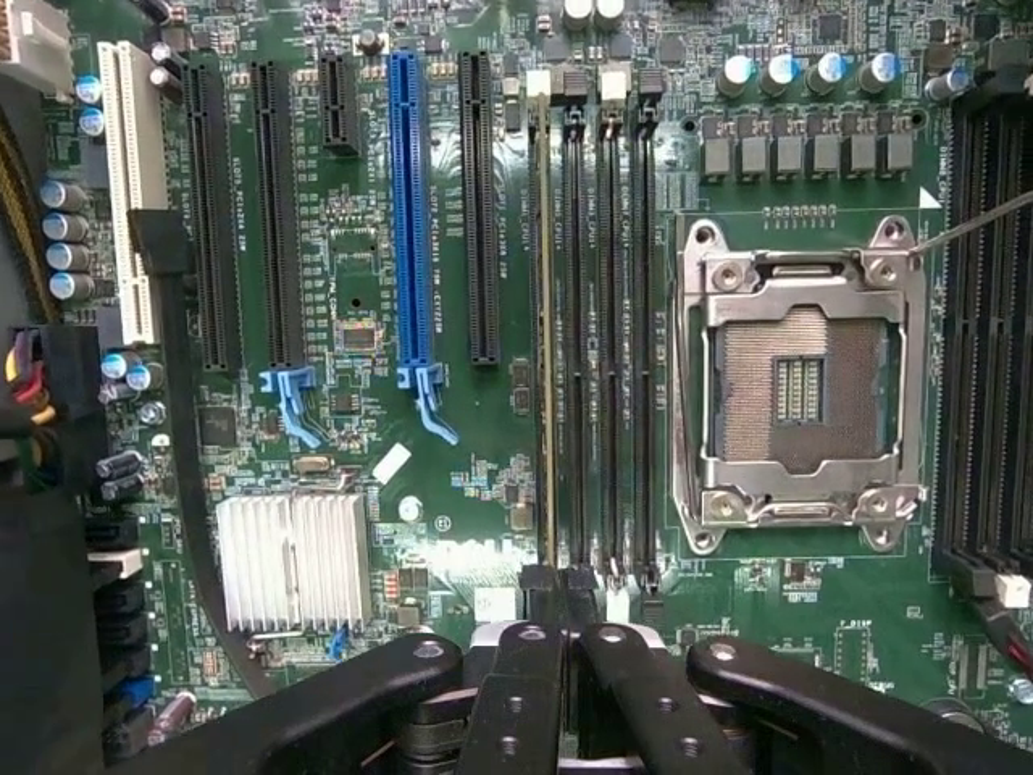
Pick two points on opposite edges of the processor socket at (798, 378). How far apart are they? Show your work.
Physical size ≈ 8.4 cm
Endpoints: (798, 252), (798, 525)
Size in pixels = 525 - 252 = 273 px
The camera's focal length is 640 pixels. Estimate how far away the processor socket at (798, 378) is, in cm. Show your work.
Distance from the camera = focal length × physical size / size in pixels = 640 × 8.4 / 273 = 19.7 cm
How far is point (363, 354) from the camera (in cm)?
20.2
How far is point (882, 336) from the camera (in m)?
0.192
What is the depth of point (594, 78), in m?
0.190
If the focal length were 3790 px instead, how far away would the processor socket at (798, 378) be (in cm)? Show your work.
Distance from the camera = focal length × physical size / size in pixels = 3790 × 8.4 / 273 = 116.6 cm
